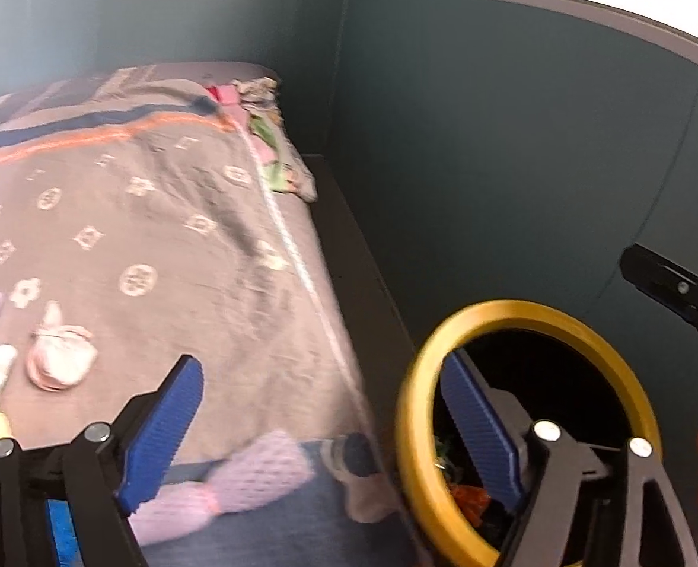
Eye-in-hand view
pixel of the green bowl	Green bowl not visible
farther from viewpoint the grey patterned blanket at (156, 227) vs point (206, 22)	Point (206, 22)
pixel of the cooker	Cooker not visible
